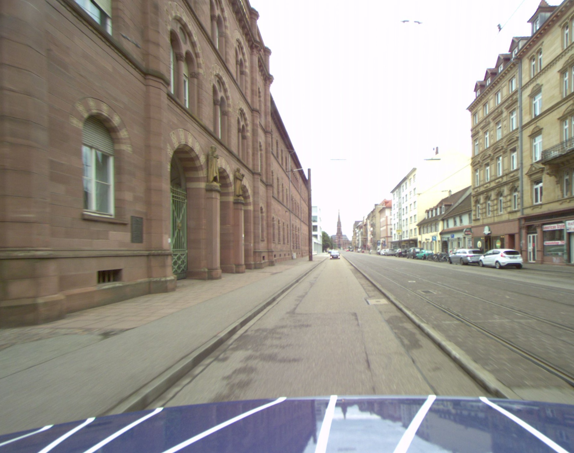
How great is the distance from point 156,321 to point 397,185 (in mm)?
74313

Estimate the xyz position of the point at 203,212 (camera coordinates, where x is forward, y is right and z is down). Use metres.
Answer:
(14.80, -3.78, -0.60)

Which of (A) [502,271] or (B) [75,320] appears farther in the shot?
(A) [502,271]

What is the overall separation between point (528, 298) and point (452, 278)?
5.75 m

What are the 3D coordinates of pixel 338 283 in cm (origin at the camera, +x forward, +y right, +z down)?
(1333, 252, 269)

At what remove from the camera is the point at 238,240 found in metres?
18.6

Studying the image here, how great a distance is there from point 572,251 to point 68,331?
87.4ft

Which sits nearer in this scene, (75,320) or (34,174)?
(34,174)

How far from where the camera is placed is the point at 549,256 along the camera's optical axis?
19.4 m

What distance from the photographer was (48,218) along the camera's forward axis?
291 inches

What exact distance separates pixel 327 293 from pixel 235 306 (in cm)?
406

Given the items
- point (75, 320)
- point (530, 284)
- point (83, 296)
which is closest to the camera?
point (75, 320)

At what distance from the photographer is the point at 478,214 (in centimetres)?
3113

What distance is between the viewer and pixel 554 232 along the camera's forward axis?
1954 cm

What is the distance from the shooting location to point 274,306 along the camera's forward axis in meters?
8.92

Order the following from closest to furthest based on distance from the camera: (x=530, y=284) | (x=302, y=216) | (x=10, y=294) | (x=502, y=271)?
1. (x=10, y=294)
2. (x=530, y=284)
3. (x=502, y=271)
4. (x=302, y=216)

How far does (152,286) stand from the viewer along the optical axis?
33.4 feet

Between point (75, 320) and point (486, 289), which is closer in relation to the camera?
point (75, 320)

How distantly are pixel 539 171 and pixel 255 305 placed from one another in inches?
996

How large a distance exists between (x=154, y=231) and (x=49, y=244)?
3.30m

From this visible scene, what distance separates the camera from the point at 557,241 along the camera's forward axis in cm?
1863

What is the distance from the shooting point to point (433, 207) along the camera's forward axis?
55377mm

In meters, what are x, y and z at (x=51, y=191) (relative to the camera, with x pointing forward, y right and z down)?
(7.51, -5.09, -0.71)
